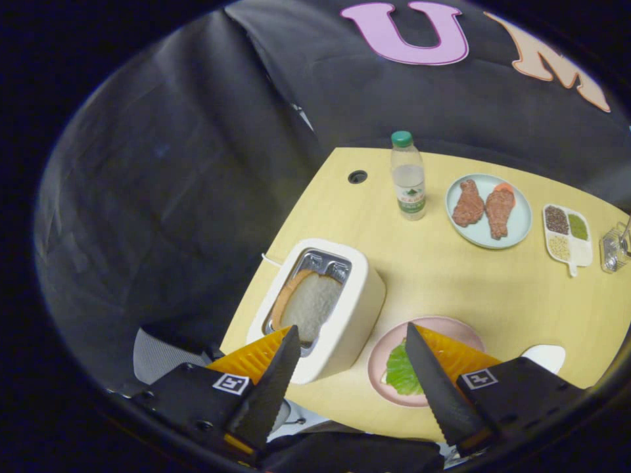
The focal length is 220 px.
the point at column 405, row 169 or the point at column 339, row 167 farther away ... point at column 339, row 167
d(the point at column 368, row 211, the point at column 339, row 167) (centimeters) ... 26
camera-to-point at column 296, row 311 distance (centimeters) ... 23
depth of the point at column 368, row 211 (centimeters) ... 52
